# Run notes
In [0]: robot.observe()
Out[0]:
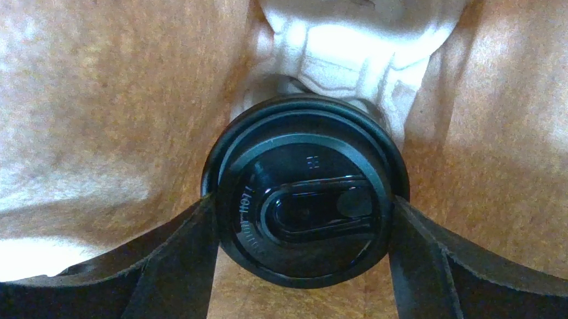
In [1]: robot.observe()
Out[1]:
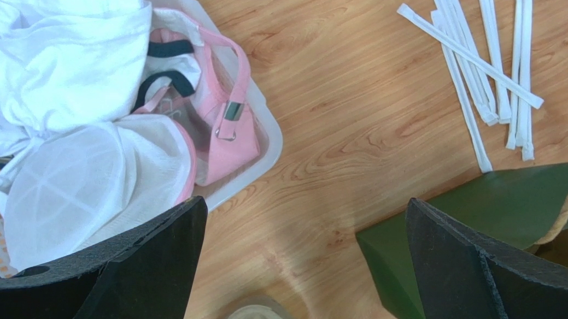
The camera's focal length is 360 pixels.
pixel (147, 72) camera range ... 430 millimeters
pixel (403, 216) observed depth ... 445 millimeters
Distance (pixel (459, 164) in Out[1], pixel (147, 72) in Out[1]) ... 419 millimeters
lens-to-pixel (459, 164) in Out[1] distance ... 471 millimeters
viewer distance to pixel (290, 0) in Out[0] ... 212 millimeters
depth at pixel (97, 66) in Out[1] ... 374 millimeters
